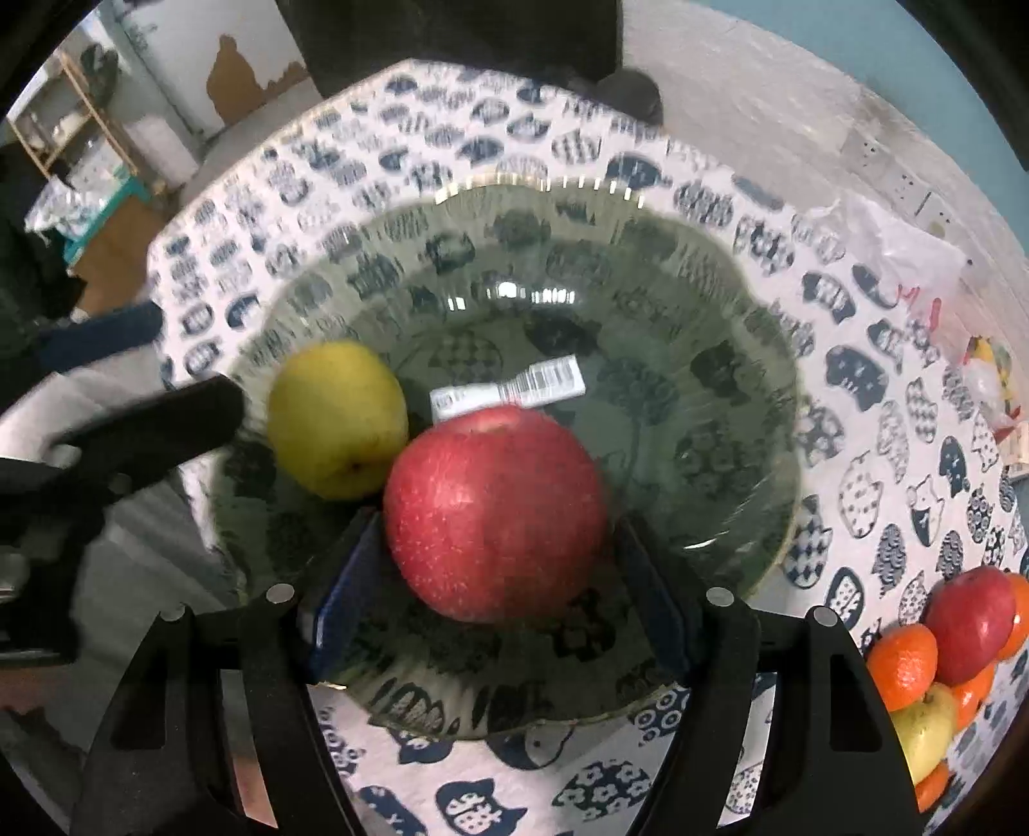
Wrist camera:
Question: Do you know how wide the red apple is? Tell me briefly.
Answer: The red apple is approximately 6.3 centimeters in width.

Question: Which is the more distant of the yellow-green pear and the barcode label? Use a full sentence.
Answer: Of the yellow-green pear and the barcode label, the camera is farther from the barcode label.

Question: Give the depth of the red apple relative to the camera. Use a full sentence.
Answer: The range from the camera to the red apple is 9.6 centimeters.

